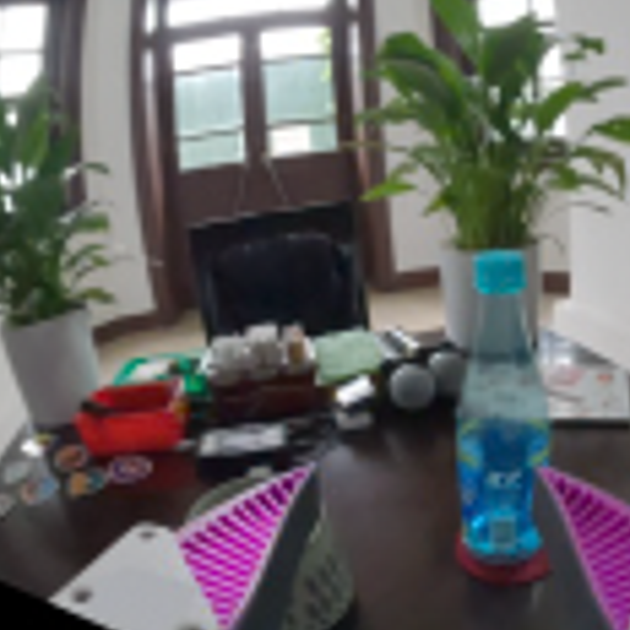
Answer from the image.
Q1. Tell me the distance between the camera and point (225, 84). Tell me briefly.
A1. Point (225, 84) appears at a camera distance of 11.1 feet.

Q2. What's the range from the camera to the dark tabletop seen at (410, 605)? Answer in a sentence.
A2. From the viewpoint of this photo, the dark tabletop seen at (410, 605) is 0.9 feet away.

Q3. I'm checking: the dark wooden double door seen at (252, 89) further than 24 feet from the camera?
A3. No

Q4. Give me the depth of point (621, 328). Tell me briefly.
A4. Point (621, 328) appears at a camera distance of 3.8 feet.

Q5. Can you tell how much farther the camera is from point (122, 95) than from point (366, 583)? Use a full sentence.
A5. The distance from the camera to point (122, 95) minus the distance to point (366, 583) comes out to 8.9 feet.

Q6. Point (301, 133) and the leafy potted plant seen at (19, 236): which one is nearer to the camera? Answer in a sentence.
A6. In the depth comparison of point (301, 133) and the leafy potted plant seen at (19, 236), the closer one is the leafy potted plant seen at (19, 236).

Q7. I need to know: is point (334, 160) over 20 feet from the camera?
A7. No

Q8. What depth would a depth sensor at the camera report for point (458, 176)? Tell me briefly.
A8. Looking through the camera, point (458, 176) is about 2.1 feet away.

